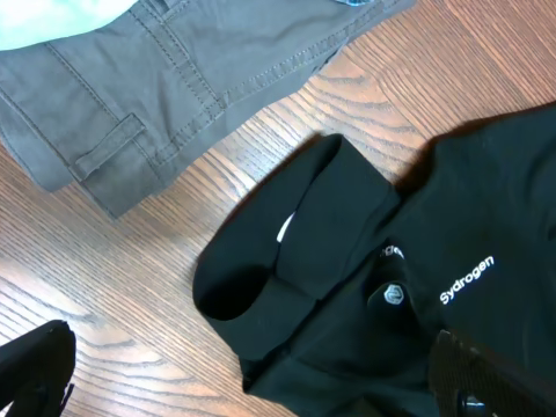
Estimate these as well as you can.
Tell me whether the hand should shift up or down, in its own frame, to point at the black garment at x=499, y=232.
down
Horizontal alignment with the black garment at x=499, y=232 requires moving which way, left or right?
right
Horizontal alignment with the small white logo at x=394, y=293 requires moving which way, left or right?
right
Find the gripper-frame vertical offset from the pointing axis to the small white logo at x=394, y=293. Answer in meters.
0.126 m down
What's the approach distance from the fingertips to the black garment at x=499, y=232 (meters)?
0.229 m
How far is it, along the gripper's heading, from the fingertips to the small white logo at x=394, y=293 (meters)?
0.177 m
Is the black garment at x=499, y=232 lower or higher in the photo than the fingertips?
higher
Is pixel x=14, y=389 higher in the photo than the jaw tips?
no
